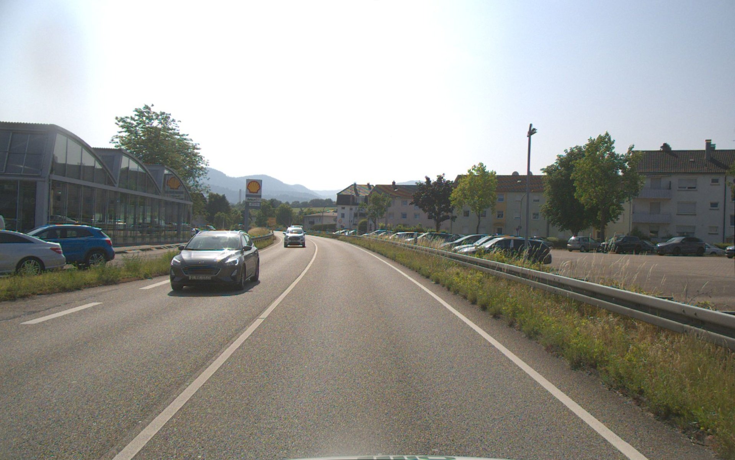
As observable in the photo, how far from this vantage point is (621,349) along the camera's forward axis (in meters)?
6.66

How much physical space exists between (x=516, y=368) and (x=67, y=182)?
3552 centimetres

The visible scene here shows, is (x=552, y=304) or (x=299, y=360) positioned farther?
(x=552, y=304)

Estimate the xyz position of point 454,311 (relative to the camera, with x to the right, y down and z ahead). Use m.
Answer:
(1.58, 1.58, 12.09)

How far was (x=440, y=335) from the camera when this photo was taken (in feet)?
30.3

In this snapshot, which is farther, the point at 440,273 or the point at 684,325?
the point at 440,273

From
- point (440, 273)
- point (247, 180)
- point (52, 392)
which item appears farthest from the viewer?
point (247, 180)

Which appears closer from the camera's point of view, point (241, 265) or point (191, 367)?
point (191, 367)

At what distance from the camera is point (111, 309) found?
489 inches

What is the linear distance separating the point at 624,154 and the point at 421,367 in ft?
207

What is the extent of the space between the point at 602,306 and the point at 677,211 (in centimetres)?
7305

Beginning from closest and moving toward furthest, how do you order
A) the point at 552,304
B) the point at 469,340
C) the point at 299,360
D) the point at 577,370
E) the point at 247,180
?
the point at 577,370 → the point at 299,360 → the point at 469,340 → the point at 552,304 → the point at 247,180

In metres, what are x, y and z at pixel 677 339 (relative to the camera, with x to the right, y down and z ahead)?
(3.37, 1.20, 6.85)

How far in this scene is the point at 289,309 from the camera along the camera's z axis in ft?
39.8

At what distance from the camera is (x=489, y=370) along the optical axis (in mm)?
6962

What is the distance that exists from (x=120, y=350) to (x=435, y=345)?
423cm

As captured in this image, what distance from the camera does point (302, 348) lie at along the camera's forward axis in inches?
324

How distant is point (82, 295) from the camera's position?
15.1 meters

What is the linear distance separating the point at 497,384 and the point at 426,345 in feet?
7.15

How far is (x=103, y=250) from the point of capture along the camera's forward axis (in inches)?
863

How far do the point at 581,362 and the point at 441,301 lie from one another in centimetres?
661

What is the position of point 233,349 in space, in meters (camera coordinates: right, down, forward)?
(-1.85, 1.54, 8.16)

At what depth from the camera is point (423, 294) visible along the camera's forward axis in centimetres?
1519
